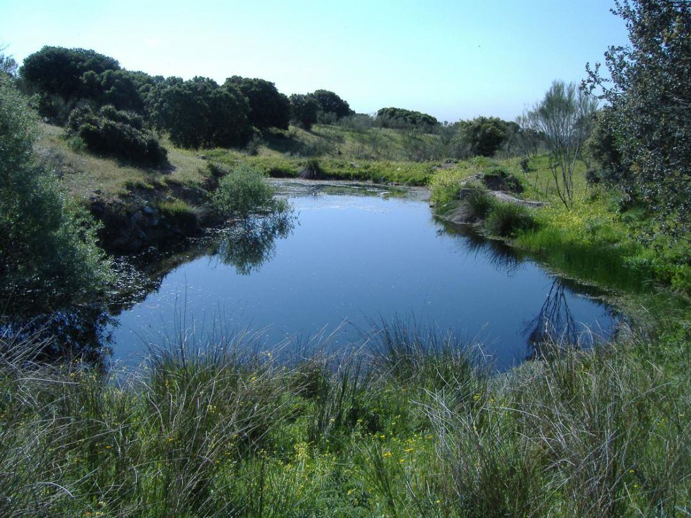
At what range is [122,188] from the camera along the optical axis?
53.5ft

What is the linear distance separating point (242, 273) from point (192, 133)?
26579mm

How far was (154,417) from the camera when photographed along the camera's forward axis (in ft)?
13.5

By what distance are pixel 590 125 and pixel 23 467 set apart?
19.4m

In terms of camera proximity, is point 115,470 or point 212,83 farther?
point 212,83

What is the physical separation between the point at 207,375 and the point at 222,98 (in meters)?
35.8

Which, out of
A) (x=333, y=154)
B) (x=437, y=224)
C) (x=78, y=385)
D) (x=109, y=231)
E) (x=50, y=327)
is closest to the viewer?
(x=78, y=385)

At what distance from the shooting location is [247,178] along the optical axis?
19.7 metres

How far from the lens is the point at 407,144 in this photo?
50312mm

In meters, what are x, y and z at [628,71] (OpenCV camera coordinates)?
(3.62, -2.40, 7.14)

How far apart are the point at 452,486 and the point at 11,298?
7951 mm

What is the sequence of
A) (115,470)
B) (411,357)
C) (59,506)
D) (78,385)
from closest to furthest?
(59,506)
(115,470)
(78,385)
(411,357)

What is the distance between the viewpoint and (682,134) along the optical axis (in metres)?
6.35

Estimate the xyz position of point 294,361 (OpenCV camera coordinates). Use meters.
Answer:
(-0.58, 1.16, 6.35)

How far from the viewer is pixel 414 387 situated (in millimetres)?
5703

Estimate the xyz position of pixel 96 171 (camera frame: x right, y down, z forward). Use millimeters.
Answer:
(-7626, -2673, 17109)

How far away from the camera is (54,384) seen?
4.25m

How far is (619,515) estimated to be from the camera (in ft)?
9.18

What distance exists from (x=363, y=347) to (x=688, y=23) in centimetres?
525

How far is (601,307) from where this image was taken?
36.1 ft

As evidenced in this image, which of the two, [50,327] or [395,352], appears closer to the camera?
[395,352]

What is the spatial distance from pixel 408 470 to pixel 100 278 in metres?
7.60

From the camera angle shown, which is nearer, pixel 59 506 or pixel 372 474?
pixel 59 506
